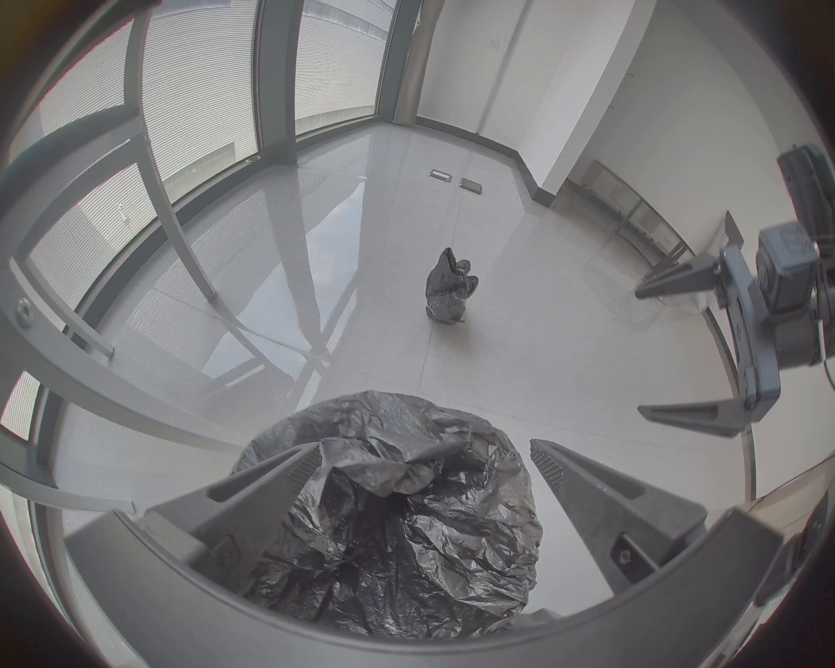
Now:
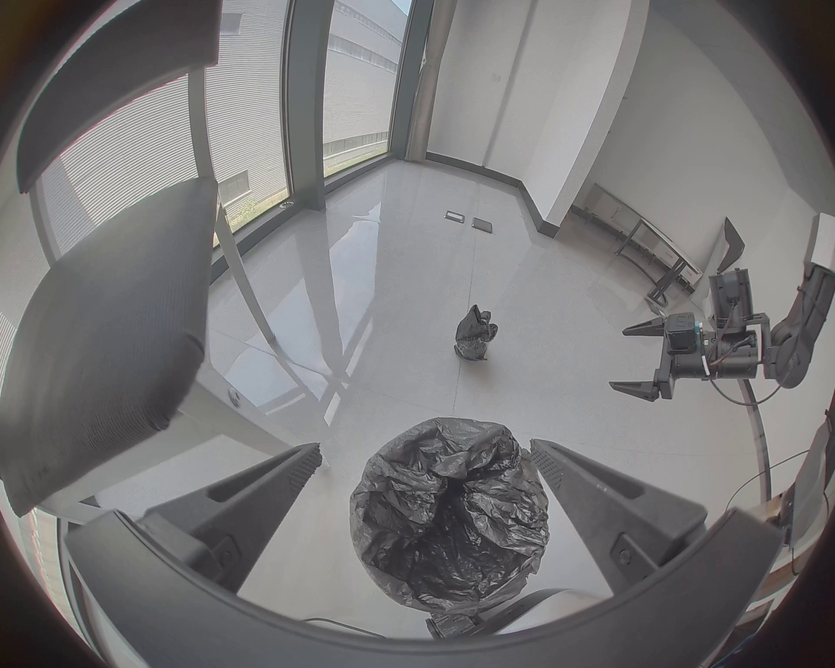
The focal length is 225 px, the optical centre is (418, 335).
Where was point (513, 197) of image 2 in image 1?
[507, 166]
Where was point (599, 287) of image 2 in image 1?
[597, 262]
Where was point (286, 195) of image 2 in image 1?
[254, 150]
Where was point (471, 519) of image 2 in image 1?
[412, 554]
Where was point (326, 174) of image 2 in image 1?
[300, 131]
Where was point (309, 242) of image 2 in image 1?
[279, 196]
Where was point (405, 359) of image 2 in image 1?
[364, 322]
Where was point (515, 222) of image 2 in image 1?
[508, 188]
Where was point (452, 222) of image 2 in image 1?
[437, 180]
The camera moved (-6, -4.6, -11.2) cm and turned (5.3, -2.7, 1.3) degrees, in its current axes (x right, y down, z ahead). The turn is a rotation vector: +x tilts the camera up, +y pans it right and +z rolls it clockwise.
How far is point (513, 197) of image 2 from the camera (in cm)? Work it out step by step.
Match in image 1: (507, 166)
Lens distortion: too large to triangulate
Depth: about 177.9 cm
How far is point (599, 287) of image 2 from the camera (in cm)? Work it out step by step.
Match in image 1: (597, 262)
Lens distortion: too large to triangulate
Depth: about 109.8 cm
